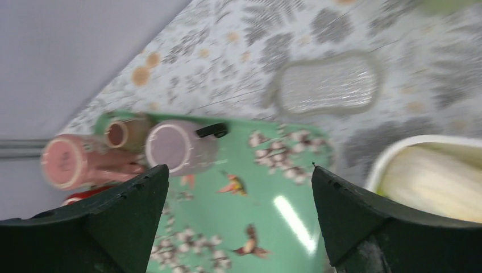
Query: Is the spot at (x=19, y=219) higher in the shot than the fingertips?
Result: no
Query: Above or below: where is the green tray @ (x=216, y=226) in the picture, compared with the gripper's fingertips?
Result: below
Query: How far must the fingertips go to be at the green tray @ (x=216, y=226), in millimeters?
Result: 301 millimetres
